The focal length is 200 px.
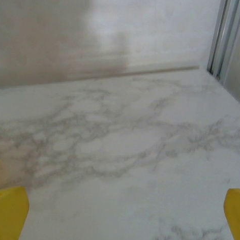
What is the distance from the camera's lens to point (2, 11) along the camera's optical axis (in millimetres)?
363

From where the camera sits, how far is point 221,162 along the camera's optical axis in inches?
9.85

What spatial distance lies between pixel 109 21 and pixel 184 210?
35.8 centimetres

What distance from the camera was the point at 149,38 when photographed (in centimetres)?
42.9

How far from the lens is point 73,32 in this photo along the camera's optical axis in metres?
0.40

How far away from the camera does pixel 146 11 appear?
1.292 ft

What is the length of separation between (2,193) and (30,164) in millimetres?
198

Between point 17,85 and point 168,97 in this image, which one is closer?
point 168,97

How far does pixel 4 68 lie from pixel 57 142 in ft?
0.81

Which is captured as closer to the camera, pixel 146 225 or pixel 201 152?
pixel 146 225

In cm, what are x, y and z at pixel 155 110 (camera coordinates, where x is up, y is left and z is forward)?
(1.6, -6.1, 34.5)

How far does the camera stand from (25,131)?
0.32 m

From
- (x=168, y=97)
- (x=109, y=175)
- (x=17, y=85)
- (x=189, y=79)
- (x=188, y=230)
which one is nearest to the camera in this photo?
(x=188, y=230)

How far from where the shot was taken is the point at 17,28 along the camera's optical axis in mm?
383

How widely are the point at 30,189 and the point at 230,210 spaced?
0.22 meters

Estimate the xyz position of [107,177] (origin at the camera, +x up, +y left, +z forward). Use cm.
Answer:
(-7.0, 1.5, 24.3)

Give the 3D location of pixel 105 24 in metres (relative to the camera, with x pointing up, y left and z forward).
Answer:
(0.190, 0.028, 0.399)

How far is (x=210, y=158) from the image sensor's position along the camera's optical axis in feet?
0.84

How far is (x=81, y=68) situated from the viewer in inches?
17.76

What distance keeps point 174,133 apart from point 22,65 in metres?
0.35

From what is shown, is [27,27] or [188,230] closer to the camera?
[188,230]

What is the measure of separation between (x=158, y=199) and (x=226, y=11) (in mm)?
392

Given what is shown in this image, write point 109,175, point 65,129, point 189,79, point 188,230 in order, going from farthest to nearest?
point 189,79 > point 65,129 > point 109,175 > point 188,230
